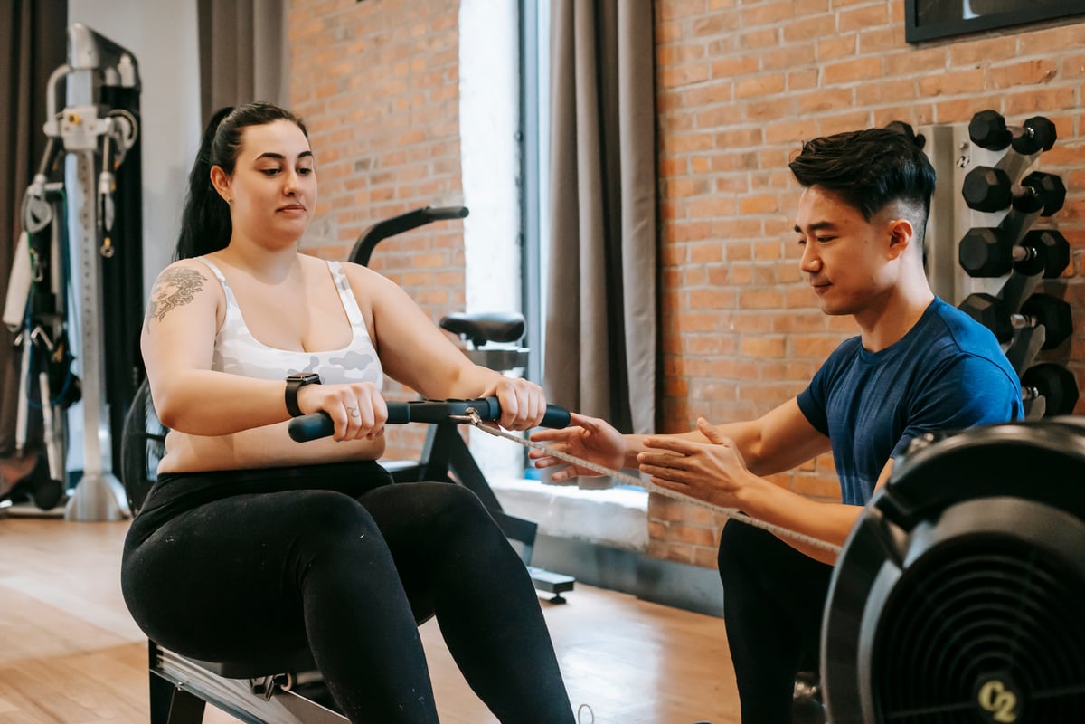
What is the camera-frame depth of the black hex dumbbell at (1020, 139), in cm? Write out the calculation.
Edges: (968, 127), (1056, 139)
Physical span parallel to the image plane ≈ 17.3 cm
Span in pixels = √((1056 − 968)² + (139 − 127)²) = 89 px
Focal length ≈ 1150 px
Distance = focal length × physical span ÷ span in pixels = 1150 × 17.3 ÷ 89 = 223.5 cm
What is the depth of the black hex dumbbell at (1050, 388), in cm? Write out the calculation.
Edges: (1023, 387), (1078, 387)
Physical span parallel to the image plane ≈ 10.8 cm
Span in pixels = 1078 − 1023 = 55 px
Distance = focal length × physical span ÷ span in pixels = 1150 × 10.8 ÷ 55 = 225.8 cm
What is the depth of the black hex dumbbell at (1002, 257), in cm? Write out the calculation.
Edges: (958, 252), (1069, 252)
Physical span parallel to the image plane ≈ 21.6 cm
Span in pixels = 1069 − 958 = 111 px
Distance = focal length × physical span ÷ span in pixels = 1150 × 21.6 ÷ 111 = 223.8 cm
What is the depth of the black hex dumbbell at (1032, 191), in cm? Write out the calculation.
Edges: (962, 187), (1065, 196)
Physical span parallel to the image plane ≈ 20.0 cm
Span in pixels = √((1065 − 962)² + (196 − 187)²) = 103 px
Distance = focal length × physical span ÷ span in pixels = 1150 × 20.0 ÷ 103 = 223.3 cm
